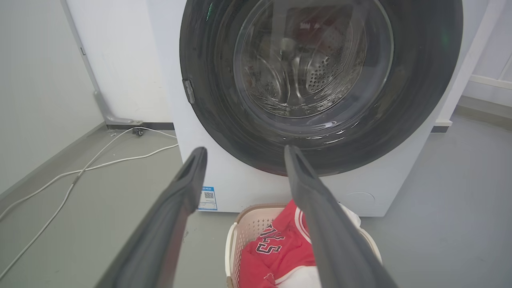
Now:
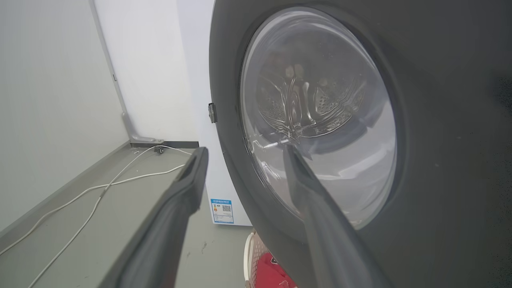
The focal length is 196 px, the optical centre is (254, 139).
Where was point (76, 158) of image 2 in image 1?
[42, 142]
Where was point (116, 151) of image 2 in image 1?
[89, 133]
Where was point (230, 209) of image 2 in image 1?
[213, 195]
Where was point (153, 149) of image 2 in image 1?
[131, 131]
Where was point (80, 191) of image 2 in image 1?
[50, 178]
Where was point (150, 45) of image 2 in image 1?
[120, 13]
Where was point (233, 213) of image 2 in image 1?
[216, 200]
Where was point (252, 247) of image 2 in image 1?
[236, 238]
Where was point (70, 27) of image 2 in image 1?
out of view
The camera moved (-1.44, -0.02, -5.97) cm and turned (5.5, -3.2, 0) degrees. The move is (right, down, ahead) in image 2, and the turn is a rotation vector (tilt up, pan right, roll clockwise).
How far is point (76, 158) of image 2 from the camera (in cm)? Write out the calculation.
In image 1: (42, 142)
Lens distortion: too large to triangulate
Depth ~ 88.5 cm
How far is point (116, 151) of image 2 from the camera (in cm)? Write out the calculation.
In image 1: (89, 133)
Lens distortion: small
Corrected for the turn = (89, 133) rotated by (-5.5, 3.2, 0) degrees = (107, 152)
Disparity in x = 107 - 116 = -9 px, too small to triangulate
Depth ~ 112.3 cm
